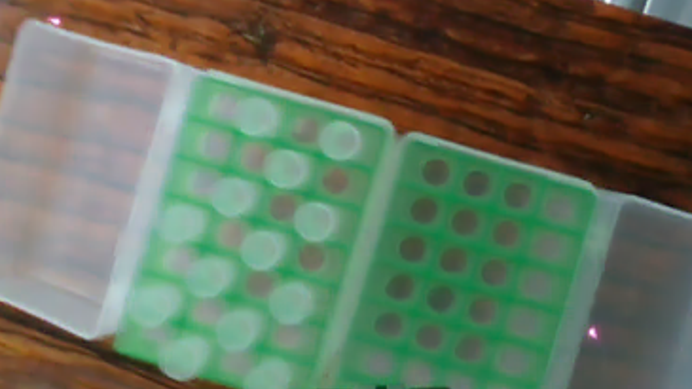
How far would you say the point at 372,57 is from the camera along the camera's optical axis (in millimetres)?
478

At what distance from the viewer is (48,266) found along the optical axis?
450 millimetres

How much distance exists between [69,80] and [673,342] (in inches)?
13.33

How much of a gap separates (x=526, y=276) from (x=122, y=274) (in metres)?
0.170

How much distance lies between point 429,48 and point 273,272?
0.610ft

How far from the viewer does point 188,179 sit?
35.6cm

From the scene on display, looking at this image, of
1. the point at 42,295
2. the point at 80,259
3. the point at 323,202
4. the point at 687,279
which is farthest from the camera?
the point at 80,259

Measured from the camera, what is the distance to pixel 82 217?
481 mm

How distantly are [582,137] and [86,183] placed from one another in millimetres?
275

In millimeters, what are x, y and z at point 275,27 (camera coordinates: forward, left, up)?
(481, 39, 94)

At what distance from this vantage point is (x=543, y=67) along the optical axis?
47.2cm

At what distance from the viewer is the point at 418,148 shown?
350 millimetres

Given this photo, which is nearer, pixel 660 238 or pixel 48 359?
pixel 660 238

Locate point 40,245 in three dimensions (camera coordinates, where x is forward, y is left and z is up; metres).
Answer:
(0.450, 0.155, -0.026)

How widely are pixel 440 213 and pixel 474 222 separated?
0.048 feet

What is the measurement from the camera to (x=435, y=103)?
47.8 cm

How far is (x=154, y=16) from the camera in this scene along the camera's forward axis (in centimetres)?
48.5

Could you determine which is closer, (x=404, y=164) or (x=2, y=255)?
(x=404, y=164)

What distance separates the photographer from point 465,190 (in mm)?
350

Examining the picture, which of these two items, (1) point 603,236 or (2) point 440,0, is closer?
(1) point 603,236

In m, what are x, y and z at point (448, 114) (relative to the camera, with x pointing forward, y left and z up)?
(0.478, -0.058, 0.045)

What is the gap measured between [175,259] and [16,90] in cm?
11.7

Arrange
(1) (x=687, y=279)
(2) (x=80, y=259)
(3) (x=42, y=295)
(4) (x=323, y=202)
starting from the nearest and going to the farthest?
(4) (x=323, y=202)
(3) (x=42, y=295)
(1) (x=687, y=279)
(2) (x=80, y=259)
